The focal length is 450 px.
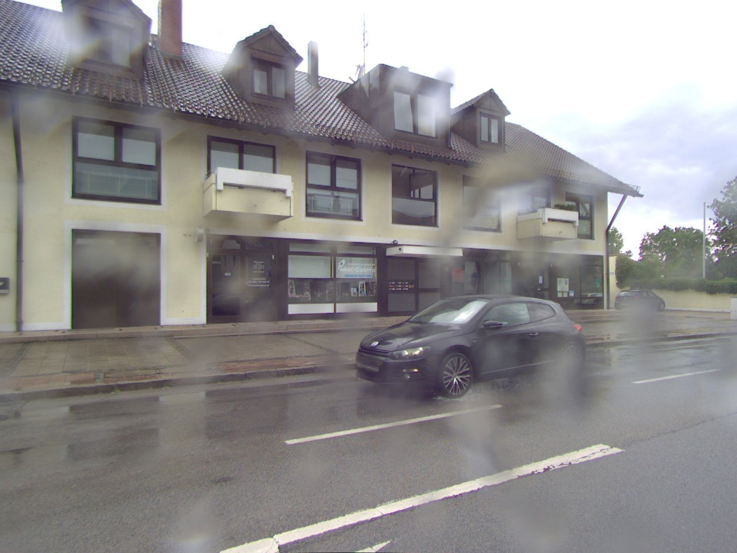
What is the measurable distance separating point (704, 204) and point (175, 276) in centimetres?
3989

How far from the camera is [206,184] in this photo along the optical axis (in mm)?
12905

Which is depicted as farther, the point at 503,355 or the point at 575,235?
the point at 575,235

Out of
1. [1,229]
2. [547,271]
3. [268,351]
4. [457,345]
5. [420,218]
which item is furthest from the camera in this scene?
[547,271]

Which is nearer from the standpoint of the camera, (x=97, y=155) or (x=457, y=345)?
(x=457, y=345)

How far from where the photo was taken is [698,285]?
101 ft

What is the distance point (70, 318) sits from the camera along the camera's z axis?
11834 millimetres

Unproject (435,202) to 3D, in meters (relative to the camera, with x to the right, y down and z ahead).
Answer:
(2.68, -2.83, 18.23)

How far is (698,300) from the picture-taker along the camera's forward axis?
30932 mm

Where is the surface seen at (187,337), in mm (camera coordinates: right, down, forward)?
(-4666, 1518, 11533)

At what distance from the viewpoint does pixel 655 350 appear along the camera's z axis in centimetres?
1108

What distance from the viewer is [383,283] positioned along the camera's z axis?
16.8m

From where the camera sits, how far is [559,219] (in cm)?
2011

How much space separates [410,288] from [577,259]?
12.0 m

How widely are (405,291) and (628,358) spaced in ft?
30.9

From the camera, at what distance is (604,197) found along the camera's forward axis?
24.0 m

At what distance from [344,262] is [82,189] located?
8.35 meters

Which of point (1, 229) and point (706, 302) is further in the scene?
point (706, 302)

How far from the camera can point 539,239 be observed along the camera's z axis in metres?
21.4

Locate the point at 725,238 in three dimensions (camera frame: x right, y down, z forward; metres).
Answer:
(26.50, -2.69, 34.66)

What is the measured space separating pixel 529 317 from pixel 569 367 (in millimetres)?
1151

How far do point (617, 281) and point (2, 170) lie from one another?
1482 inches

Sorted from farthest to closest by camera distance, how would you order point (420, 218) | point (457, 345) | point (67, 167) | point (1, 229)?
1. point (420, 218)
2. point (67, 167)
3. point (1, 229)
4. point (457, 345)
